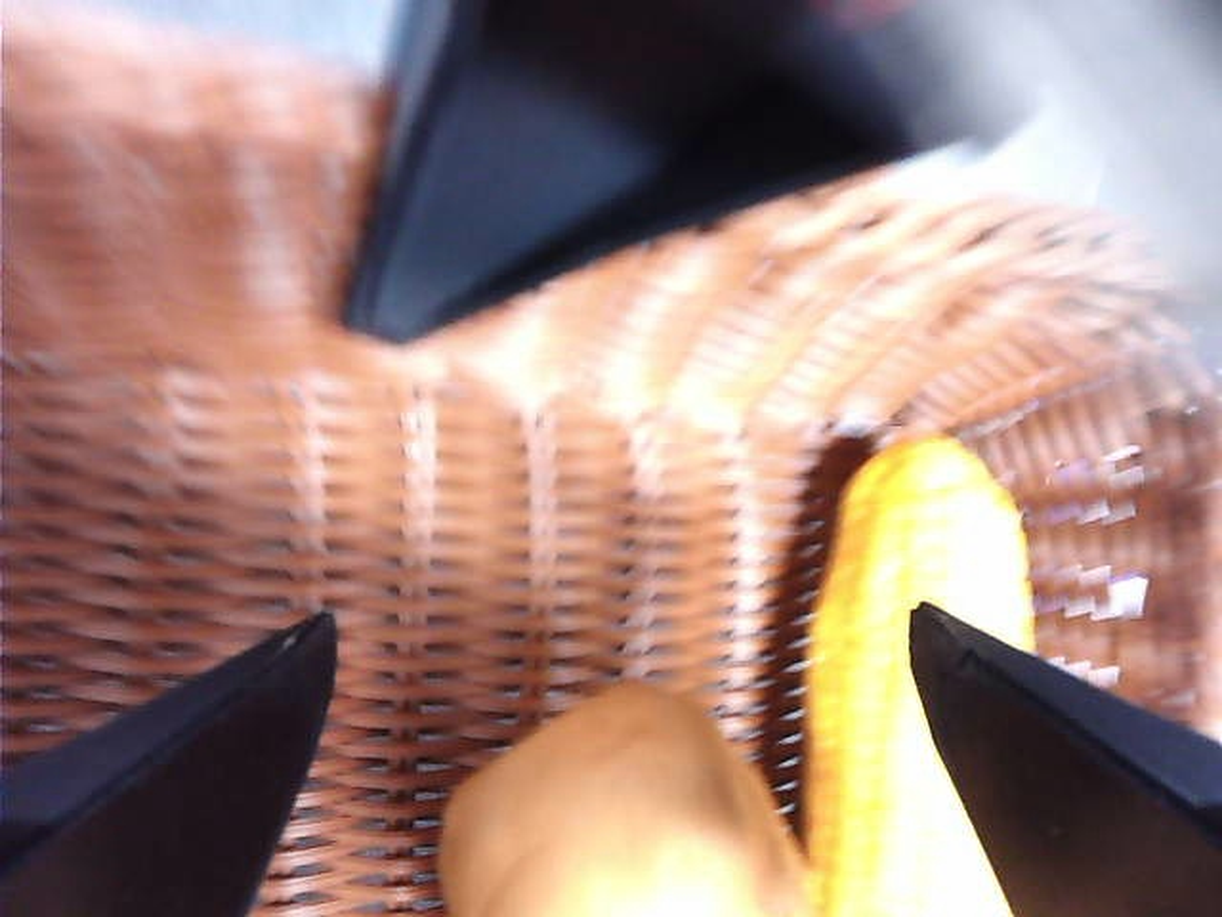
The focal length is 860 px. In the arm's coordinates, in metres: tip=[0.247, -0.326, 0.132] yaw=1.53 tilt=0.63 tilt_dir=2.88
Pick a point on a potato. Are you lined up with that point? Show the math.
Potato: pixel (613, 812)
Spot straight below the gripper: (580, 651)
Error right in the picture ≈ -0.003 m
Error up in the picture ≈ -0.025 m
Picture right, in the arm's axes = (cos(yaw), sin(yaw)) = (cos(1.53), sin(1.53)) = (0.041, 0.999)
Picture up, in the arm's axes = (-sin(yaw), cos(yaw)) = (-0.999, 0.041)
Move = error right × picture right + error up × picture up = -0.003 × (0.041, 0.999) + (-0.025) × (-0.999, 0.041) = (0.025, -0.004) m
Goal = tip + move = (0.247, -0.326) + (0.025, -0.004) = (0.272, -0.330) m
Distance to move = √(0.025² + (-0.004)²) = 0.025 m
Lined up (within 0.02 m)? 0.025 ≥ 0.02, so no
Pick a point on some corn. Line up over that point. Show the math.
Corn: pixel (919, 533)
Spot straight below the gripper: (580, 651)
Error right in the picture ≈ 0.078 m
Error up in the picture ≈ 0.026 m
Picture right, in the arm's axes = (cos(yaw), sin(yaw)) = (cos(1.53), sin(1.53)) = (0.041, 0.999)
Picture up, in the arm's axes = (-sin(yaw), cos(yaw)) = (-0.999, 0.041)
Move = error right × picture right + error up × picture up = 0.078 × (0.041, 0.999) + 0.026 × (-0.999, 0.041) = (-0.023, 0.079) m
Goal = tip + move = (0.247, -0.326) + (-0.023, 0.079) = (0.224, -0.247) m
Distance to move = √((-0.023)² + 0.079²) = 0.082 m
Lined up before moving (within 0.02 m)? 0.082 ≥ 0.02, so no
